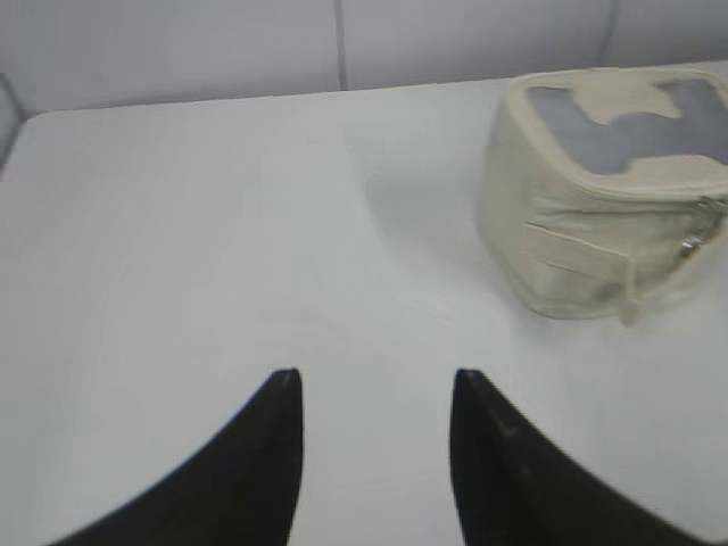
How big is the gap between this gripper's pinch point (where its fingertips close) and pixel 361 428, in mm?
265

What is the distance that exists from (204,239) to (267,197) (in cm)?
7.7

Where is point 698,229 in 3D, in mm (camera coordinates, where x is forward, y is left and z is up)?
(362, -215, 16)

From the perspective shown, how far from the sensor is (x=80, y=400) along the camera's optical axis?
386 millimetres

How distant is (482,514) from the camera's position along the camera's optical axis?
0.094 meters

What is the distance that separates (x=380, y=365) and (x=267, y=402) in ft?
1.029

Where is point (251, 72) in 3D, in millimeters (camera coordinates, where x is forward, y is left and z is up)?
(672, 134, 218)

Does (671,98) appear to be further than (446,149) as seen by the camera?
No

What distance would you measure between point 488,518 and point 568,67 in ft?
2.519

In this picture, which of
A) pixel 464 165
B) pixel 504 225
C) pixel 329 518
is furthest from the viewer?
pixel 464 165

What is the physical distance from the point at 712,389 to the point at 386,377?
229 mm

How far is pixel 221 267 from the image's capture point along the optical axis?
47.5 centimetres

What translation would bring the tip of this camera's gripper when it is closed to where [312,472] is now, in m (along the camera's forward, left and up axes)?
(0.232, 0.035, -0.101)

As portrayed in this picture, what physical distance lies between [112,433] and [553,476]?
35.8 centimetres

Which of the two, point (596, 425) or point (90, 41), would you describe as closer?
point (596, 425)

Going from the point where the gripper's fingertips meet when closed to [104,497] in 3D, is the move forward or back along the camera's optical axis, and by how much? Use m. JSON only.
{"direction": "forward", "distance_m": 0.220}

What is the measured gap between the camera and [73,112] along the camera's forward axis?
64.4cm

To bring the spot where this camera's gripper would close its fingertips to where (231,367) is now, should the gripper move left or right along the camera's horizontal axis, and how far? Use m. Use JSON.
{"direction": "left", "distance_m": 0.098}

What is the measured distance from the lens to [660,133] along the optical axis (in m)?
0.377

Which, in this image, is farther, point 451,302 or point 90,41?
point 90,41

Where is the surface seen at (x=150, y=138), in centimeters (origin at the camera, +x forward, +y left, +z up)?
(60.9, 23.1, 12.6)

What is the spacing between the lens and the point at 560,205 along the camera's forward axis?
36.4cm

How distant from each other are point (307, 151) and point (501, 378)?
0.319 meters

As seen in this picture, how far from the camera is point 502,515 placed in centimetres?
8.2

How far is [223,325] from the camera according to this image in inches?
16.99

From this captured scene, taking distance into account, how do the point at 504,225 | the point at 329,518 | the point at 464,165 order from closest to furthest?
the point at 329,518, the point at 504,225, the point at 464,165

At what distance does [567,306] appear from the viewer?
42.3cm
